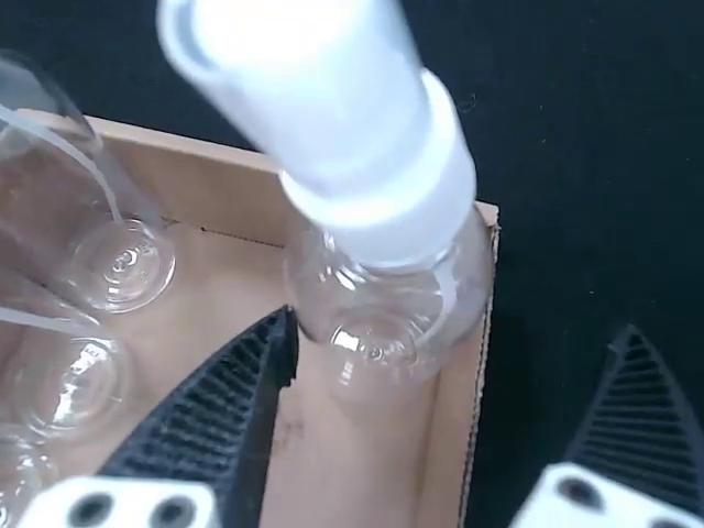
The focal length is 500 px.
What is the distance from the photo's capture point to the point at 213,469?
0.082m

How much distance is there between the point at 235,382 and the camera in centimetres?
10.0

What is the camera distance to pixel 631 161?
0.200 meters

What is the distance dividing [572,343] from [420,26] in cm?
15.3

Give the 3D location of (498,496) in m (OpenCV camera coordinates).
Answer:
(0.047, 0.074, 0.155)

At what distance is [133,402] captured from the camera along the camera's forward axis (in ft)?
0.542

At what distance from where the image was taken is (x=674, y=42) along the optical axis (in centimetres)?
22.3

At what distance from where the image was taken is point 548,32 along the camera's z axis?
0.227 m

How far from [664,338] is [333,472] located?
4.78 inches

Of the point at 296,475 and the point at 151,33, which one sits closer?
the point at 296,475

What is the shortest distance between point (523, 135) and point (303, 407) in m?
0.138

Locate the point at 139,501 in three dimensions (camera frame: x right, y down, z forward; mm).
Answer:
(-30, 35, 73)

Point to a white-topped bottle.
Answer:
(380, 309)

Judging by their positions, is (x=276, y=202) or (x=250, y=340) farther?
(x=276, y=202)

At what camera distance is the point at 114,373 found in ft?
0.554

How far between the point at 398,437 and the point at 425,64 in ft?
0.513

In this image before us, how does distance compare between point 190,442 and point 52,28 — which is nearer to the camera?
point 190,442

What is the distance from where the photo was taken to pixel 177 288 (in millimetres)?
180
